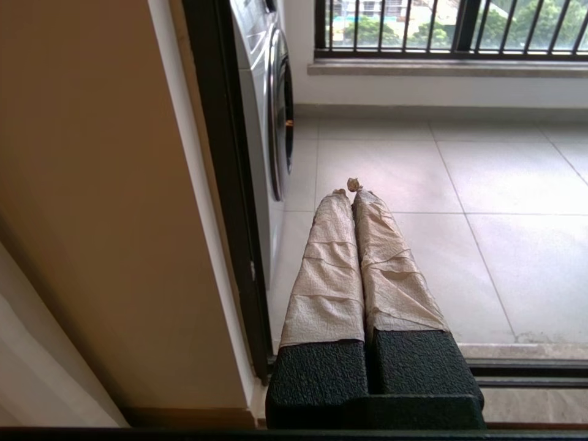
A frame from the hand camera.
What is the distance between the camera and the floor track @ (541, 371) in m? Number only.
1.0
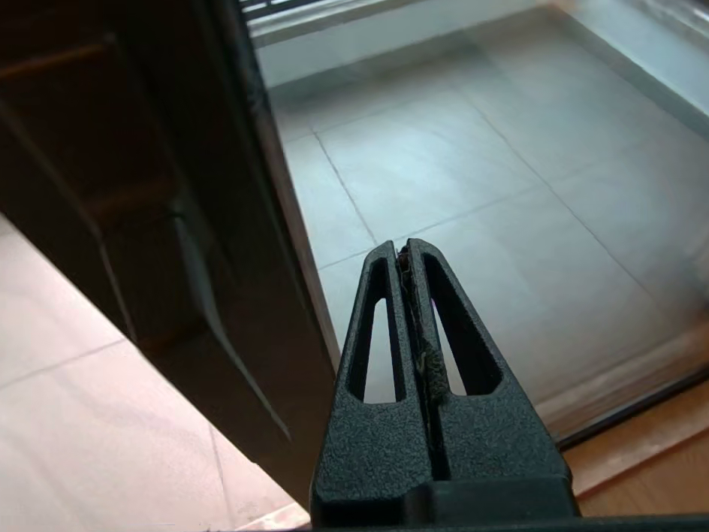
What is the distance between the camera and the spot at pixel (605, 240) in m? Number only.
1.4
